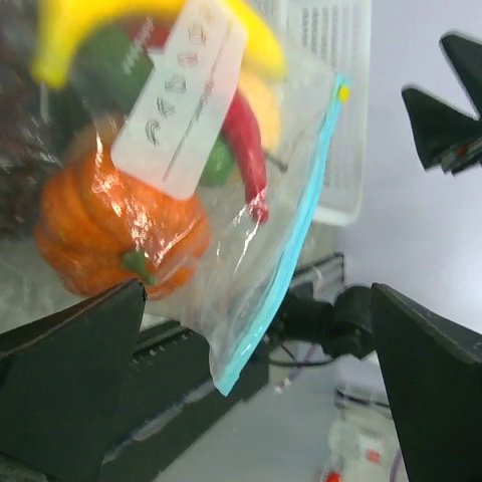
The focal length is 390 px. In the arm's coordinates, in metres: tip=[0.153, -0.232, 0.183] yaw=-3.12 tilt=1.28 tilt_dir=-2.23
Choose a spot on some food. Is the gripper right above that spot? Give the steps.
Food: at (108, 230)
Where the gripper would land: (0, 266)
Error right in the image ≈ -0.014 m, ignoring height (the point only appears right of the landing spot because of the viewpoint)
Error up in the image ≈ 0.022 m
Image right, in the arm's axes = (cos(yaw), sin(yaw)) = (cos(-3.12), sin(-3.12)) = (-1.000, -0.022)
Image up, in the arm's axes = (-sin(yaw), cos(yaw)) = (0.022, -1.000)
Move = error right × image right + error up × image up = -0.014 × (-1.000, -0.022) + 0.022 × (0.022, -1.000) = (0.014, -0.022) m
Target = tip + move = (0.153, -0.232) + (0.014, -0.022) = (0.167, -0.254) m
Length of the move = √(0.014² + (-0.022)²) = 0.026 m
Lined up (within 0.02 m)? 0.026 ≥ 0.02, so no
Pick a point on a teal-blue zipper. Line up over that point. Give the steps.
Teal-blue zipper: at (269, 305)
Where the gripper would land: (0, 266)
Error right in the image ≈ 0.056 m
Error up in the image ≈ -0.017 m
Image right, in the arm's axes = (cos(yaw), sin(yaw)) = (cos(-3.12), sin(-3.12)) = (-1.000, -0.022)
Image up, in the arm's axes = (-sin(yaw), cos(yaw)) = (0.022, -1.000)
Move = error right × image right + error up × image up = 0.056 × (-1.000, -0.022) + (-0.017) × (0.022, -1.000) = (-0.056, 0.016) m
Target = tip + move = (0.153, -0.232) + (-0.056, 0.016) = (0.097, -0.216) m
Length of the move = √((-0.056)² + 0.016²) = 0.058 m
Lined up already (within 0.02 m)? 0.058 ≥ 0.02, so no
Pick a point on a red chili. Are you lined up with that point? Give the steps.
Red chili: at (240, 128)
Where the gripper would land: (0, 266)
Error right in the image ≈ 0.043 m
Error up in the image ≈ 0.074 m
Image right, in the arm's axes = (cos(yaw), sin(yaw)) = (cos(-3.12), sin(-3.12)) = (-1.000, -0.022)
Image up, in the arm's axes = (-sin(yaw), cos(yaw)) = (0.022, -1.000)
Move = error right × image right + error up × image up = 0.043 × (-1.000, -0.022) + 0.074 × (0.022, -1.000) = (-0.041, -0.075) m
Target = tip + move = (0.153, -0.232) + (-0.041, -0.075) = (0.112, -0.307) m
Length of the move = √((-0.041)² + (-0.075)²) = 0.085 m
Lined up (within 0.02 m)? 0.085 ≥ 0.02, so no
